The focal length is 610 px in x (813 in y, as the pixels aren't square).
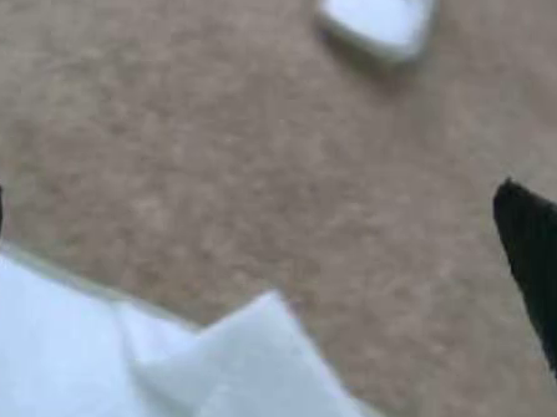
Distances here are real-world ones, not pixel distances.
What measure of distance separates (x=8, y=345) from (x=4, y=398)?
1.5cm

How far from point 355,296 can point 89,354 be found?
0.15m

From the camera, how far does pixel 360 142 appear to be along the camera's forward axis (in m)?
0.40

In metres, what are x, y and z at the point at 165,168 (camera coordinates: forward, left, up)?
(0.305, 0.060, 0.015)

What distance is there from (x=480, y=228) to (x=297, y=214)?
133 millimetres

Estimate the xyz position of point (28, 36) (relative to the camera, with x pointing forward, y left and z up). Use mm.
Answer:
(324, 143, 73)

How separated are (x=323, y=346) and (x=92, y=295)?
0.350 ft

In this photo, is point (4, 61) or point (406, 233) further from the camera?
point (406, 233)

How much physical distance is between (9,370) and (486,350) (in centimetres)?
23.9

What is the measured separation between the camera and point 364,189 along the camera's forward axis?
367 mm

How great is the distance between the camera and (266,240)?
1.001ft

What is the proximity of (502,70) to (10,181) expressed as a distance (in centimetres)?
45.6

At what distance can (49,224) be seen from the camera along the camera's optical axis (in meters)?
0.25

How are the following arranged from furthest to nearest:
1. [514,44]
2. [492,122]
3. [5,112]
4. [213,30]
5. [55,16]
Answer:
1. [514,44]
2. [492,122]
3. [213,30]
4. [55,16]
5. [5,112]

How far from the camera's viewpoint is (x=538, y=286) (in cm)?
11.9

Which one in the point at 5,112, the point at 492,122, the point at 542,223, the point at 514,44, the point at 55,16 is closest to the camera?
the point at 542,223

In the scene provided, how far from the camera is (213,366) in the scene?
0.21 metres

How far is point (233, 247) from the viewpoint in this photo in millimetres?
293

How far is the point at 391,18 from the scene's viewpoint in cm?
47.0

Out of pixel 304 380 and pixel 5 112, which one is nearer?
pixel 304 380

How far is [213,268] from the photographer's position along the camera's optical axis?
27.9 centimetres

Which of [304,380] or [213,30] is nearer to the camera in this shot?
[304,380]

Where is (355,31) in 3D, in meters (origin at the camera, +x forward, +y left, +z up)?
(0.453, -0.055, 0.098)
